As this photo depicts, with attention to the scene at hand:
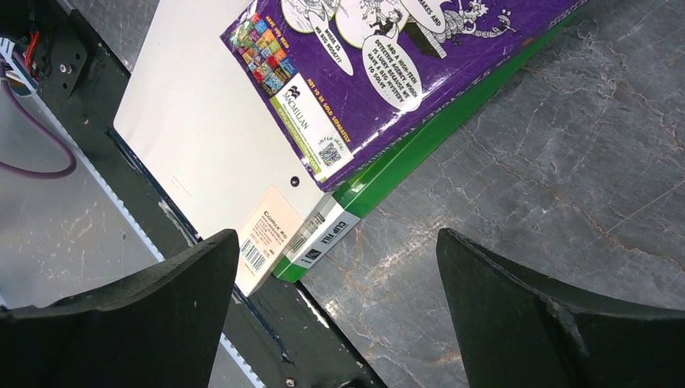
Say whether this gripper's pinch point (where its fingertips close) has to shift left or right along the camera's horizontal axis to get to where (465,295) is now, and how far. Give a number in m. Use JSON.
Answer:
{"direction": "right", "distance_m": 0.043}

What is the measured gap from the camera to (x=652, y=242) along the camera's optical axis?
21.1 centimetres

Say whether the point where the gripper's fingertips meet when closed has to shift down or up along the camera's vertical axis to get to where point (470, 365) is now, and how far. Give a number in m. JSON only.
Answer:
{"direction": "down", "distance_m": 0.038}

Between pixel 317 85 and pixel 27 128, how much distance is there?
1.392ft

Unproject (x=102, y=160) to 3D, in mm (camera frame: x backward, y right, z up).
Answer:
(-380, -261, 38)

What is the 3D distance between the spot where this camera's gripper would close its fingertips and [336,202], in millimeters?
122

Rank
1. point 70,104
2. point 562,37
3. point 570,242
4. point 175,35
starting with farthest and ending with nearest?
point 70,104
point 175,35
point 570,242
point 562,37

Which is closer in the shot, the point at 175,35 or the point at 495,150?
the point at 495,150

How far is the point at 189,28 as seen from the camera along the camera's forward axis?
0.971 ft

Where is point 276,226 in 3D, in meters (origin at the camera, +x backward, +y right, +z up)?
(-0.274, -0.050, -0.025)

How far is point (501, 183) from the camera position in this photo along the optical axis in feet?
0.775

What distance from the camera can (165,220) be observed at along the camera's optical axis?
1.190 feet

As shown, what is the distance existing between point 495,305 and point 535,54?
184 millimetres

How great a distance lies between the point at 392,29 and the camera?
194 millimetres

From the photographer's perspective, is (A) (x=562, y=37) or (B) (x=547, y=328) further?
(A) (x=562, y=37)

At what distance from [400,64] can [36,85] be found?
0.441 m

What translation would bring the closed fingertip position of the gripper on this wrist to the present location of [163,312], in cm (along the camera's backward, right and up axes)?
(6.4, -4.2, -1.2)

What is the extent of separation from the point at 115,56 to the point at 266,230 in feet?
0.814

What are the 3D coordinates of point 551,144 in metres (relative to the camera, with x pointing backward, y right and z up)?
(-0.220, 0.134, 0.032)

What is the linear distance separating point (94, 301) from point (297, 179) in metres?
0.192

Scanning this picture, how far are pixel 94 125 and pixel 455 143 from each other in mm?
373

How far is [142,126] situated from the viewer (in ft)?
1.115

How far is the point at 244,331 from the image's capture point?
35.4 centimetres

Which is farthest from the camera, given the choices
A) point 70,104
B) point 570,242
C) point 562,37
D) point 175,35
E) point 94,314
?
point 70,104

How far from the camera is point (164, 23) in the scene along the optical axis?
0.309 m

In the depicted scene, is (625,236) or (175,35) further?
(175,35)

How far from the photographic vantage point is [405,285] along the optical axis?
0.279m
